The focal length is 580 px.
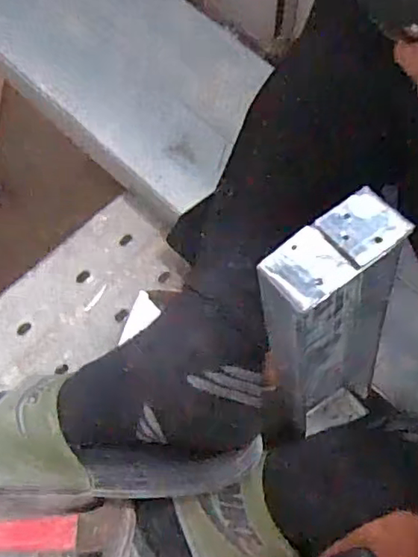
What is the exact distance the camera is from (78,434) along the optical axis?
43.9cm

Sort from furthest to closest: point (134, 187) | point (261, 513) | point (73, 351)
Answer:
point (134, 187)
point (73, 351)
point (261, 513)

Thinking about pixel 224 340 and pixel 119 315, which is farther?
pixel 119 315

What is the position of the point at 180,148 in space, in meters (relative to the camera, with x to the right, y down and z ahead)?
(-0.031, -0.133, 0.608)

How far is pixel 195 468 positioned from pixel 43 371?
8.31 inches

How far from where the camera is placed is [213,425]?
446 millimetres

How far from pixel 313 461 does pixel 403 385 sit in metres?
0.12

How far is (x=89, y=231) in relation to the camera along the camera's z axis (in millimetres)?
628

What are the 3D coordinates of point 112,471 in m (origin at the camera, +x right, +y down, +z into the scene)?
(-0.076, 0.152, 0.444)

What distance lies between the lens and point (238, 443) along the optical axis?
44.4 centimetres

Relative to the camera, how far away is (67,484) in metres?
0.45

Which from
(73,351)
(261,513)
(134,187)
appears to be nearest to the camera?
(261,513)

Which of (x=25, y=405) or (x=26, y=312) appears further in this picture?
(x=26, y=312)

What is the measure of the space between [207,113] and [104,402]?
33.2cm

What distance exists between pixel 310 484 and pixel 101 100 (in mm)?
451

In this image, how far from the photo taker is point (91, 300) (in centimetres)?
60.2

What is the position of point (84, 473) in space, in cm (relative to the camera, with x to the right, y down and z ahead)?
(-9.8, 15.3, 44.4)

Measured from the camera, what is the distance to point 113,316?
1.932 ft

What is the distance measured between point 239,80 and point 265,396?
354mm

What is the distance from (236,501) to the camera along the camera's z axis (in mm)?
444

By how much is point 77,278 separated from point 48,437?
0.21 metres

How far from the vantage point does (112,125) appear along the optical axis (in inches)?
24.27
